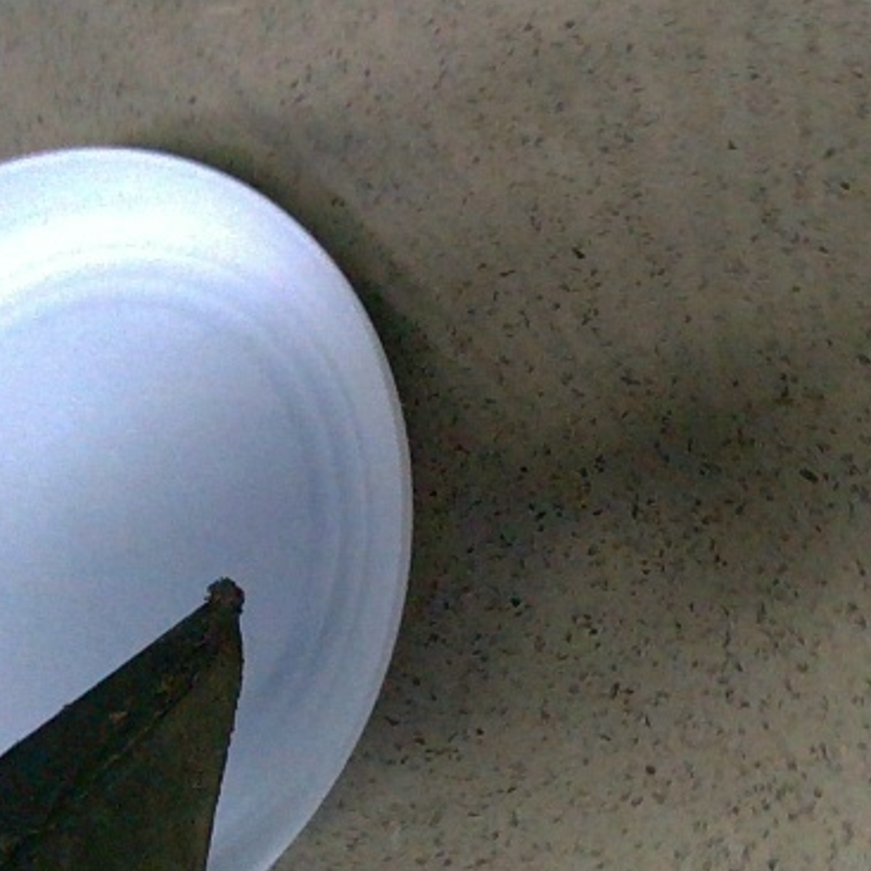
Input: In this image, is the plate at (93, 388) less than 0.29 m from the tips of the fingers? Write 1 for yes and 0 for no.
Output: 1
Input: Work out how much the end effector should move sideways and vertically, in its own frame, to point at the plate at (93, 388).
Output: left: 0.141 m, down: 0.062 m
